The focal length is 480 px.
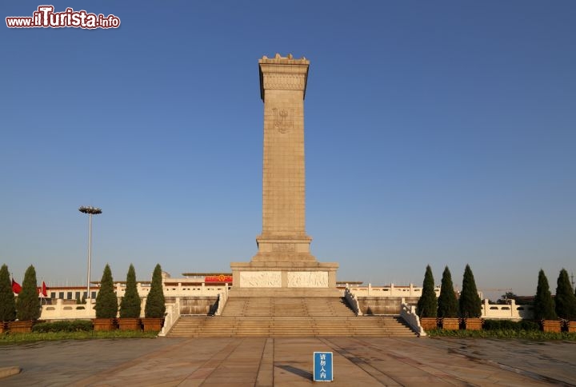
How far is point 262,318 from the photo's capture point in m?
30.8

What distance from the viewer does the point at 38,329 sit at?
93.7 ft

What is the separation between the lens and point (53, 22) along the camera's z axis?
85.6 ft

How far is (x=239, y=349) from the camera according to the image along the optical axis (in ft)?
67.5

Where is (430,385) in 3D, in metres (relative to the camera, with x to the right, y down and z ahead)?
(3.68, 4.96, 12.50)

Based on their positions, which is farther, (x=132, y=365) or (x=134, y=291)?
(x=134, y=291)

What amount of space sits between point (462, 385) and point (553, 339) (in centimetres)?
1785

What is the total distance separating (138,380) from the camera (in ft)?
44.5

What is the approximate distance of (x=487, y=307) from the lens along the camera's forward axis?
3634cm

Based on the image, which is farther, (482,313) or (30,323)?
(482,313)

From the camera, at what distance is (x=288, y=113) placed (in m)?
48.8

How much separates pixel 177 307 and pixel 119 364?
13.8 meters

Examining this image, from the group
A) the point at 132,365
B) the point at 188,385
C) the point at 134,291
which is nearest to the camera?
the point at 188,385

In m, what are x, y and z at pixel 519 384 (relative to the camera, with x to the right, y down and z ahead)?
(6.26, 5.15, 13.09)

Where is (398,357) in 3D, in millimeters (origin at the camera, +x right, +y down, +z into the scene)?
(4156, 6136, 18172)

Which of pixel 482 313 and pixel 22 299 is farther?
pixel 482 313

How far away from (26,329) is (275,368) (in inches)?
808

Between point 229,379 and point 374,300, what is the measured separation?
26998mm

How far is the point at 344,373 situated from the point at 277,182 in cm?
3372

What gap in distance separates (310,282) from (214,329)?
16055mm

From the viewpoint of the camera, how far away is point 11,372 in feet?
48.2

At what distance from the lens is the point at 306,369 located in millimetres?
14758

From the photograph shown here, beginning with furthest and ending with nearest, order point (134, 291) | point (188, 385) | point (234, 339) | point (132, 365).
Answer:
point (134, 291), point (234, 339), point (132, 365), point (188, 385)
